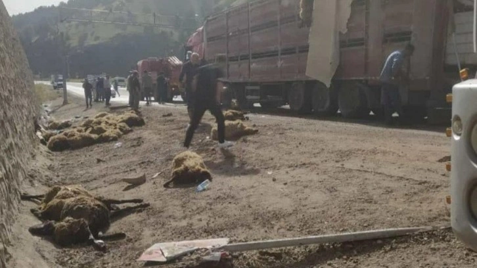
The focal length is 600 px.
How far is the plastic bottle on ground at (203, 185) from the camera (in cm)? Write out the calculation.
Edge pixels: (196, 191), (210, 181)
Actual size ~ 22.5 cm
Size in pixels = sqrt((210 - 196)**2 + (191 - 181)**2) = 17 px
Distance from the camera = focal length * actual size / size in pixels = 600 * 22.5 / 17 = 794.1 cm
